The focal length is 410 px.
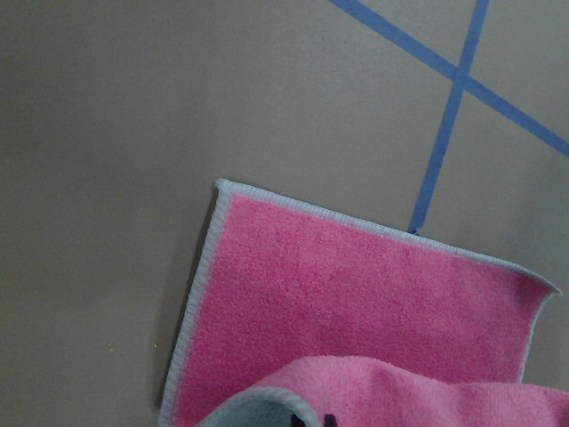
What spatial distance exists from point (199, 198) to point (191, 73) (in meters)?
0.062

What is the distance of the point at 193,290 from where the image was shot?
0.205 metres

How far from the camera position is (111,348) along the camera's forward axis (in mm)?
195

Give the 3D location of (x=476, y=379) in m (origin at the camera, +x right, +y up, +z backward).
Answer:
(0.129, -0.110, -0.276)

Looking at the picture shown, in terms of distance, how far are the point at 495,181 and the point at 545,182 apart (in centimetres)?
5.0

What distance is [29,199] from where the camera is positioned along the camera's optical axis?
181 millimetres

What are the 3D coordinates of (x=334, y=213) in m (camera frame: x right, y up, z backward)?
(0.029, 0.001, -0.235)

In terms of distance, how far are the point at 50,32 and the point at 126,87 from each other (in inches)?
1.51

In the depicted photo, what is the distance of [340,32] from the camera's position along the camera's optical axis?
0.236m

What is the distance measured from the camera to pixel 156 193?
20.1 cm

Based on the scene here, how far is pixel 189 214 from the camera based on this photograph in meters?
0.207

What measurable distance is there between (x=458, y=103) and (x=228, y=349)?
20.8 centimetres

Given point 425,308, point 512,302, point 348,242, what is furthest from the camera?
point 512,302

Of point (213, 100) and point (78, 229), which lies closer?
point (78, 229)

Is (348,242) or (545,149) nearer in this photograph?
(348,242)

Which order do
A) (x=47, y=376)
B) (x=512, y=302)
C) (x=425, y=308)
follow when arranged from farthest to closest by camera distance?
(x=512, y=302) → (x=425, y=308) → (x=47, y=376)

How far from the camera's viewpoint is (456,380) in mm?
270

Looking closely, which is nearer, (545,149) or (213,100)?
(213,100)

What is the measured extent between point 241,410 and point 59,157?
0.447 feet

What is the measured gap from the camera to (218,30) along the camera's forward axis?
21.0cm

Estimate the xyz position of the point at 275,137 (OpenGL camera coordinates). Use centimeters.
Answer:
(-0.5, 4.2, -22.3)

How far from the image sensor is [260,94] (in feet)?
0.719

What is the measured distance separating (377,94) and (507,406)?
186mm
